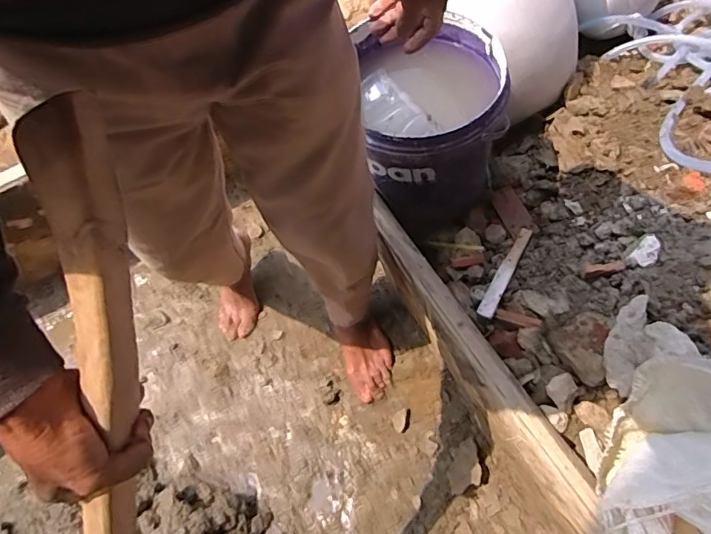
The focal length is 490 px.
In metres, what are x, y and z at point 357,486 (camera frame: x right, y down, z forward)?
(0.011, 0.392, 0.938)

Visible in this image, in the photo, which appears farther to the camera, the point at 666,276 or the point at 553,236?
the point at 553,236

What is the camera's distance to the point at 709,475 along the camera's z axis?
1.432 ft

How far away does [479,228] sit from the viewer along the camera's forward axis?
3.197ft

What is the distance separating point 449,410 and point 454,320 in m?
0.28

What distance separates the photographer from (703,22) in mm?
1156

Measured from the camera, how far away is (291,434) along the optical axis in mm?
1006

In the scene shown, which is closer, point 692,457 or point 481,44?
point 692,457

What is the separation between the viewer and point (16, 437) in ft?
1.20

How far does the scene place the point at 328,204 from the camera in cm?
57.2

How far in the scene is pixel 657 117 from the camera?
97.6 centimetres

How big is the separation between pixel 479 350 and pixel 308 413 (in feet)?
1.47

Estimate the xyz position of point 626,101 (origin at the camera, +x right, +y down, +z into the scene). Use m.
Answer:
(0.611, -0.374, 1.015)

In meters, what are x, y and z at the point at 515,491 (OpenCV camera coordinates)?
(0.267, 0.364, 0.820)

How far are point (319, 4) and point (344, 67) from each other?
0.06 metres

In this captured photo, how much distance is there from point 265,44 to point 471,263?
24.19 inches

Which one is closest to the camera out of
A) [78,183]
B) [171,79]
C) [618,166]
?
[78,183]

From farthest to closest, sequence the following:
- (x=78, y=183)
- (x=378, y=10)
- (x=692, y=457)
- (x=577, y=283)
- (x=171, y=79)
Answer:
(x=577, y=283)
(x=378, y=10)
(x=692, y=457)
(x=171, y=79)
(x=78, y=183)

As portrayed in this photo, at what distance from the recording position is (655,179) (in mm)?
850

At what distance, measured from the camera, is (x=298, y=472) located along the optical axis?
96.8cm

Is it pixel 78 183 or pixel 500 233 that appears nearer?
pixel 78 183

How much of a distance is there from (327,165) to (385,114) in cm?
31.5

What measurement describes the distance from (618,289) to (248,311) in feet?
2.49
